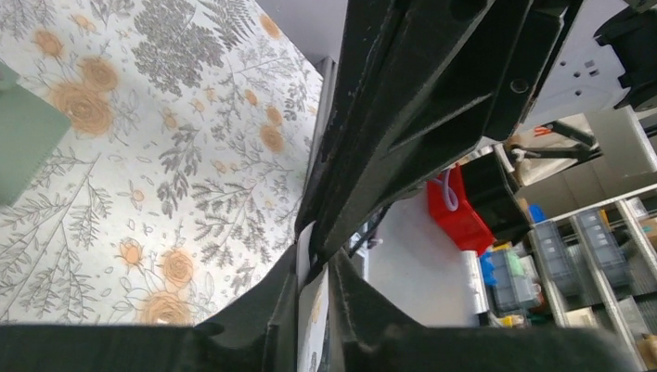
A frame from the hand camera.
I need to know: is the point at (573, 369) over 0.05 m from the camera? no
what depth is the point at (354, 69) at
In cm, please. 11.2 cm
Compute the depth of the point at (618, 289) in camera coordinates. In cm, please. 324.0 cm
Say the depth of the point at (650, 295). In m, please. 3.105 m
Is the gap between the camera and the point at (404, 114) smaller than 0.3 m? yes
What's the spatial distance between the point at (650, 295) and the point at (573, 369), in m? 4.049 m
